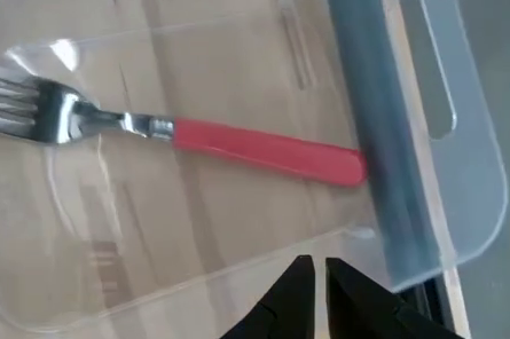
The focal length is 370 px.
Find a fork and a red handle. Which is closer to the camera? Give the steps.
Fork: at (25, 107), depth: about 15.8 cm
Red handle: at (329, 164), depth: about 18.9 cm
Comparison: 15.8 < 18.9
Closer to the camera: fork
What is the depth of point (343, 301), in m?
0.08
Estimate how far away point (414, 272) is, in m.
0.19
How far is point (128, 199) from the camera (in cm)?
16.8
